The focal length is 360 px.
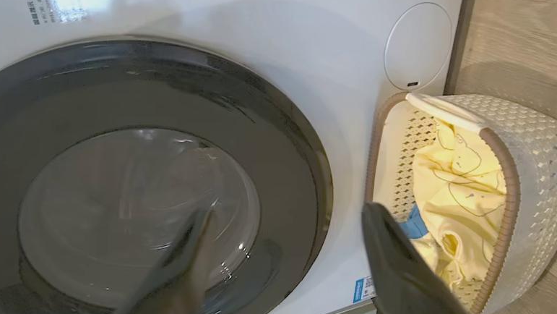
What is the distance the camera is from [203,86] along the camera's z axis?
0.36 metres

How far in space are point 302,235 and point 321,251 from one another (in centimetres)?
9.8

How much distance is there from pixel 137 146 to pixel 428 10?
40.1 cm

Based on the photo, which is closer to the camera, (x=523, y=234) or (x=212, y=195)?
(x=523, y=234)

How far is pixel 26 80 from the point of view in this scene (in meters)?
0.32

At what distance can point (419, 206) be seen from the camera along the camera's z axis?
1.743 ft

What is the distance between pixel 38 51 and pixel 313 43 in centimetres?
28.5

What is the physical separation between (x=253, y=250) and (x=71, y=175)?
10.05 inches

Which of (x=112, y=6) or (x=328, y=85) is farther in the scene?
(x=328, y=85)

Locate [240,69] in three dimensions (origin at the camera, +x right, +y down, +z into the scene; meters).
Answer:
(-0.038, -0.089, 0.364)

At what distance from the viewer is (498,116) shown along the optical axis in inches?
14.39

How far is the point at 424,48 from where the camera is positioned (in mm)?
478

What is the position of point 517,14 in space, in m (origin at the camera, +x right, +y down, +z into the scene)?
(0.291, -0.174, 0.420)

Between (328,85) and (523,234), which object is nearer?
(523,234)

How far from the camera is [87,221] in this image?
0.45m

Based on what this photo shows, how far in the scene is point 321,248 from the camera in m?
0.53

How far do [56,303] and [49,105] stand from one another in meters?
0.29

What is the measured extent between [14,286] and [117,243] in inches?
4.89

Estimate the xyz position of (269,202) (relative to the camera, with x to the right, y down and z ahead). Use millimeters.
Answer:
(-13, 62, 474)

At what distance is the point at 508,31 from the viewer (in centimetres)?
43.6

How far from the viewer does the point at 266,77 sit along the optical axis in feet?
1.39
